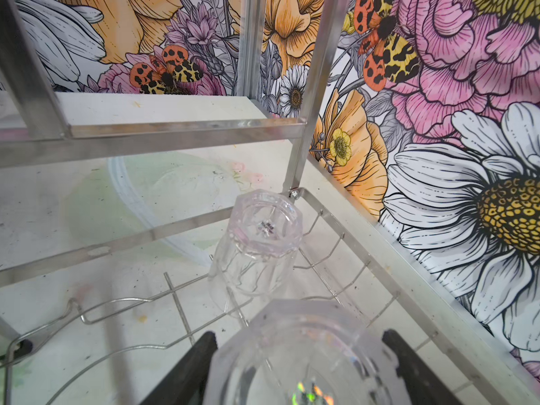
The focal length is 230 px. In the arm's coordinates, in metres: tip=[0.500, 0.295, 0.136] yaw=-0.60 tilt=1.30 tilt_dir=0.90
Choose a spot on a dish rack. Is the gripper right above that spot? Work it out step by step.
Dish rack: pixel (53, 137)
Going straight down, the gripper lands: below the picture
Gap right in the picture ≈ -0.119 m
Gap up in the picture ≈ 0.062 m
Picture right, in the arm's axes = (cos(yaw), sin(yaw)) = (cos(-0.60), sin(-0.60)) = (0.825, -0.565)
Picture up, in the arm's axes = (-sin(yaw), cos(yaw)) = (0.565, 0.825)
Move = gap right × picture right + gap up × picture up = -0.119 × (0.825, -0.565) + 0.062 × (0.565, 0.825) = (-0.063, 0.118) m
New position = tip + move = (0.500, 0.295) + (-0.063, 0.118) = (0.437, 0.413) m
Length of the move = √((-0.063)² + 0.118²) = 0.134 m
Lined up (within 0.02 m)? 0.134 ≥ 0.02, so no
